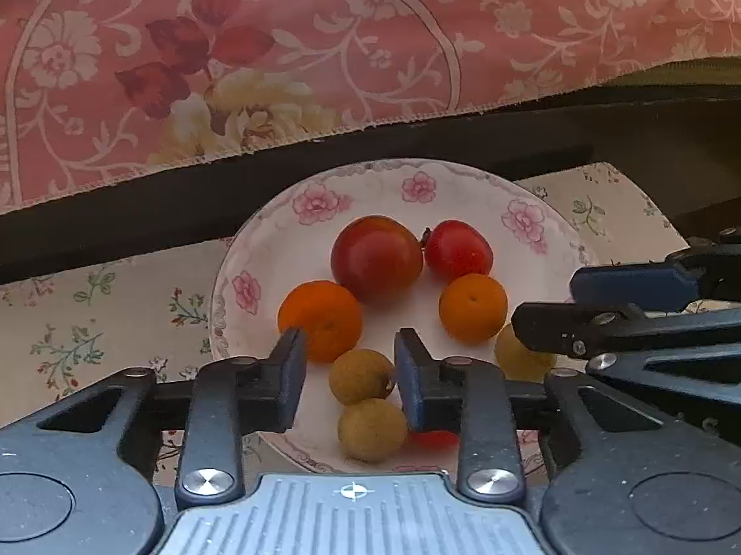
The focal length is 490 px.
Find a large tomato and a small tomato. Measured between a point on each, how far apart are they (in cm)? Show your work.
Large tomato: pixel (377, 257), depth ≈ 21.5 cm
Small tomato: pixel (456, 249), depth ≈ 22.9 cm
Offset in the image plane ≈ 3.9 cm
Depth offset = 22.9 − 21.5 = 1.4 cm
Distance = √(offset in the image plane² + depth offset²) = √(3.9² + 1.4²) = 4.1 cm
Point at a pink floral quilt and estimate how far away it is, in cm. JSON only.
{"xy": [290, 50], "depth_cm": 22.9}
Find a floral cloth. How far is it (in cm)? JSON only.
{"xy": [32, 341], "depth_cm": 22.0}
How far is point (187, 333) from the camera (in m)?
0.23
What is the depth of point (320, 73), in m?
0.24
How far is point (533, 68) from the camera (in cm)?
25.7
